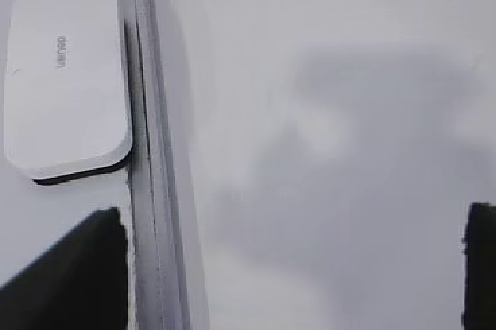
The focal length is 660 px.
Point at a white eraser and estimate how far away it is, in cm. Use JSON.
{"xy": [68, 121], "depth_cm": 33.3}
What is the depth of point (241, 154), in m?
0.36
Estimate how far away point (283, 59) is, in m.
0.40
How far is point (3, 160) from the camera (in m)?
0.35
